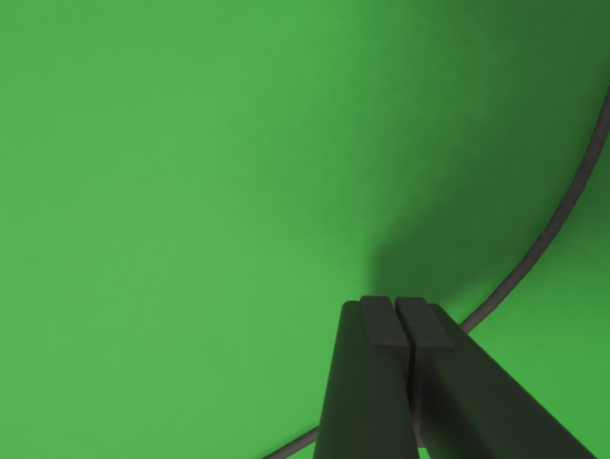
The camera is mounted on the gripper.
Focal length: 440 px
[INFO] nearer to lens (the spot at pixel [64, 454] / the spot at pixel [309, 88]): The spot at pixel [309, 88]
[INFO] the spot at pixel [70, 161] depth: 12.0 cm
[INFO] the spot at pixel [119, 274] depth value: 12.6 cm
[INFO] the spot at pixel [275, 364] distance from viewpoint: 13.1 cm
[INFO] the spot at pixel [530, 342] observed depth: 12.8 cm
